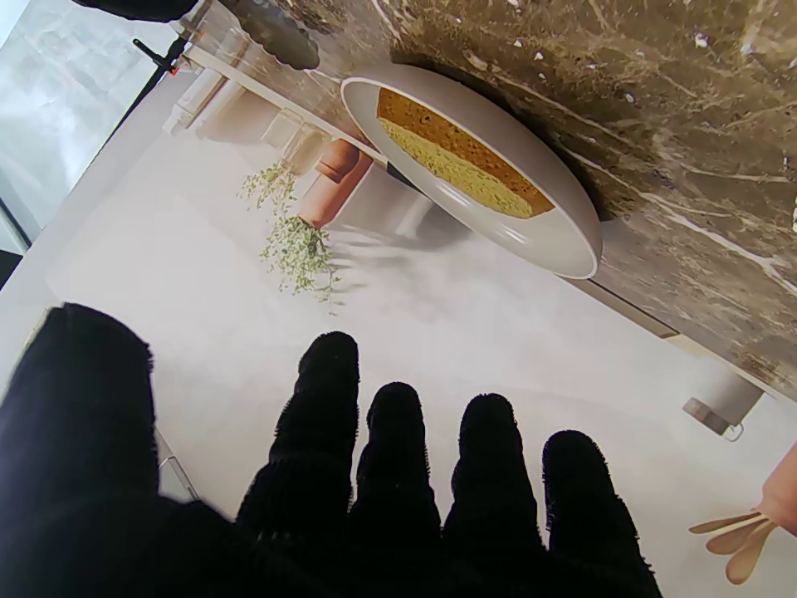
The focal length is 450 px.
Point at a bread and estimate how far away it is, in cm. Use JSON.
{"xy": [429, 138], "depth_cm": 34.6}
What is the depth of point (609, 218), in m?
0.347
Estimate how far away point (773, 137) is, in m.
0.173
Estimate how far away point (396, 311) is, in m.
0.718
